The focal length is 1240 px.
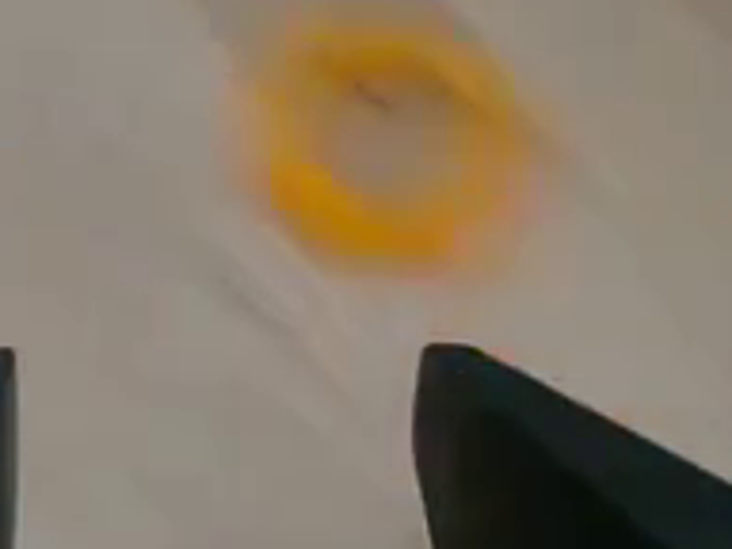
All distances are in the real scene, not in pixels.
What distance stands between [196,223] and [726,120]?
0.336ft

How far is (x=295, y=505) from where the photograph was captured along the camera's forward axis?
194 mm

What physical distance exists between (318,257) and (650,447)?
130mm

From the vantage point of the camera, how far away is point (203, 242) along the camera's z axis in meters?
0.212

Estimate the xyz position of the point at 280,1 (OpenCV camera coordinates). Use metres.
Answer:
(-0.017, -0.053, 0.242)

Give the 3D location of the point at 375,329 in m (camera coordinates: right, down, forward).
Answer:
(0.000, 0.009, 0.212)

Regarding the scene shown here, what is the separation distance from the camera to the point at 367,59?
239mm

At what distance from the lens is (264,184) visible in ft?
0.723

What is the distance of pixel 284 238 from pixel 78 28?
59 mm

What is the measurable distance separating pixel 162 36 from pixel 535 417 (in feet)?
0.517

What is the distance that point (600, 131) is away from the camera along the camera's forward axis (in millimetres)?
241

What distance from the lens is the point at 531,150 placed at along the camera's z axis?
235mm

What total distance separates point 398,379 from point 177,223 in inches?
1.79

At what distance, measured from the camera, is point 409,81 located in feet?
0.781

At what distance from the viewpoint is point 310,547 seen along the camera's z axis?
19.2 centimetres

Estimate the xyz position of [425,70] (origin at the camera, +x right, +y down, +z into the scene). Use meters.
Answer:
(0.010, -0.039, 0.240)

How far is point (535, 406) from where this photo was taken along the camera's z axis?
0.316 ft
